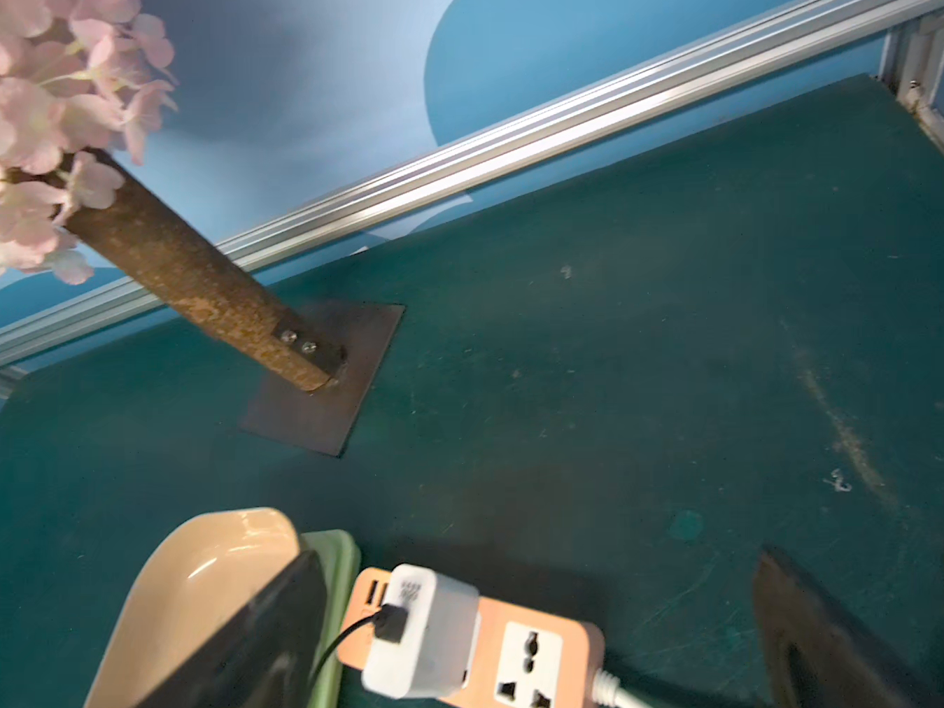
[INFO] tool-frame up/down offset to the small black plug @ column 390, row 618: Down 14 cm.
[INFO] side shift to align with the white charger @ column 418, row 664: Left 6 cm.
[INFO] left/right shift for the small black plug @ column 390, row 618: Left 7 cm.
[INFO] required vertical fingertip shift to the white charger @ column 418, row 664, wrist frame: Down 15 cm.
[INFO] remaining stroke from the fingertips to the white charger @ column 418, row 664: 7 cm.
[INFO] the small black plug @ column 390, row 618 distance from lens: 23 cm.
